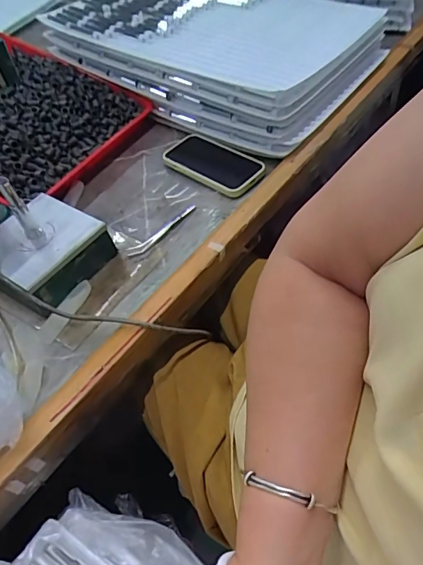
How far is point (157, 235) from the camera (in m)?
0.584
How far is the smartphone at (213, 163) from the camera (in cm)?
64.9
